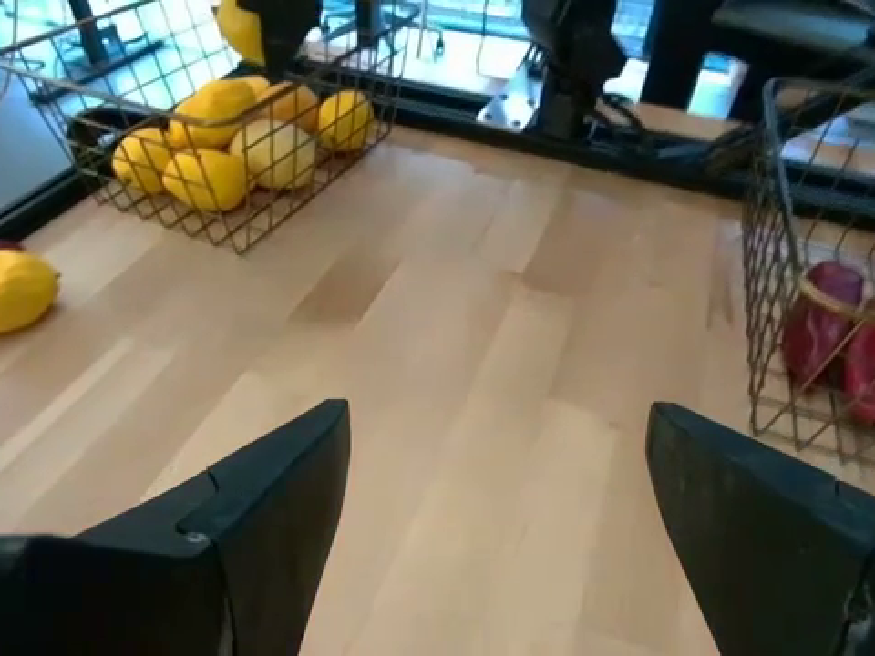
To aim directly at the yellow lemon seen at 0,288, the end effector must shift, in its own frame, down.
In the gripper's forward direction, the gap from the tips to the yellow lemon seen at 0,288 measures 26.2 centimetres.
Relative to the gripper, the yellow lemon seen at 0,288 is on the left.
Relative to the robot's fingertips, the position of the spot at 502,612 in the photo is lower.
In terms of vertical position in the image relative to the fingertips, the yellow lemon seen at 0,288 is further up.
